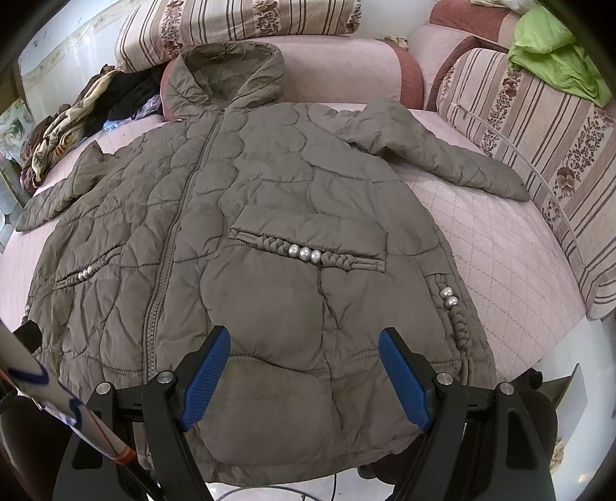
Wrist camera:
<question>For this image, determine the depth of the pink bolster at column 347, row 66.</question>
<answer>50.2 cm</answer>
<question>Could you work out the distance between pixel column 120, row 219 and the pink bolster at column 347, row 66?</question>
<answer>68.9 cm</answer>
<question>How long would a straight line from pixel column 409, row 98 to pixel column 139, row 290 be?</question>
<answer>85.3 cm</answer>
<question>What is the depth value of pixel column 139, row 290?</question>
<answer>17.1 cm</answer>
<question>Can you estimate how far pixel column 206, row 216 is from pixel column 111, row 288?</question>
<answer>12.3 cm</answer>
